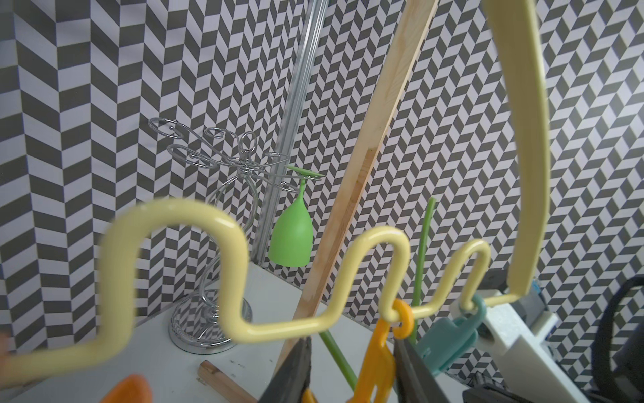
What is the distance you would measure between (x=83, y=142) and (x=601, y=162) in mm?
845

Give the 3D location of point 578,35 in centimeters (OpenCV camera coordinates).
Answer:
(44.8, -32.3, 42.6)

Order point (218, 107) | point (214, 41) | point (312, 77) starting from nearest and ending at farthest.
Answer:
1. point (214, 41)
2. point (218, 107)
3. point (312, 77)

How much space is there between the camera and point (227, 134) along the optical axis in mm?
437

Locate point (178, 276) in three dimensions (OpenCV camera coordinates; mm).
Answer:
(-331, 117, 457)

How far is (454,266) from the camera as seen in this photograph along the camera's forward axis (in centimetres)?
11.6

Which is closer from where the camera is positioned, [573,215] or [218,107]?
[218,107]

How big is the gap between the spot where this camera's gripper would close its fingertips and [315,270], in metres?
0.176

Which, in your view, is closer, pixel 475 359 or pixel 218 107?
pixel 218 107

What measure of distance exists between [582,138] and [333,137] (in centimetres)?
52.2

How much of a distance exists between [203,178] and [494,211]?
0.623 m

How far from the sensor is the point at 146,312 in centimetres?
41.9

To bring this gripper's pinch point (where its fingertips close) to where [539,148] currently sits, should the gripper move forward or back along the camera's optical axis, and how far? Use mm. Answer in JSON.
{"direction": "back", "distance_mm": 30}

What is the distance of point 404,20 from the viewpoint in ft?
0.636

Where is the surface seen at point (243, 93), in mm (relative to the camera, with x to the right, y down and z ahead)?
(-185, -219, 429)

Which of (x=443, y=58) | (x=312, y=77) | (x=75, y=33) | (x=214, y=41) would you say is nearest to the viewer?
(x=75, y=33)

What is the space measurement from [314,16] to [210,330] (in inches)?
25.74

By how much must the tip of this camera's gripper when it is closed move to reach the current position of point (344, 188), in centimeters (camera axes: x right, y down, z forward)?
(0.5, -7.7, 14.2)

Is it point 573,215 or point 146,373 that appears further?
point 573,215

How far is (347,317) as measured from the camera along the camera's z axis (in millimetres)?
637

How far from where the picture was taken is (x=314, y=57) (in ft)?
1.800

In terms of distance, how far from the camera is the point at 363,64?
52.6 cm

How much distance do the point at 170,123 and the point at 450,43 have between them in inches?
21.61

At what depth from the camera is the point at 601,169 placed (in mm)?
458

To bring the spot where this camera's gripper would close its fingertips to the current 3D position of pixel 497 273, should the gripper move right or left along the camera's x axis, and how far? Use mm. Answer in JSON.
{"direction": "right", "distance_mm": 105}

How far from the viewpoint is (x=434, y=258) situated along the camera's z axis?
1.888 ft

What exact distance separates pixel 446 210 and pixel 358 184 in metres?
0.396
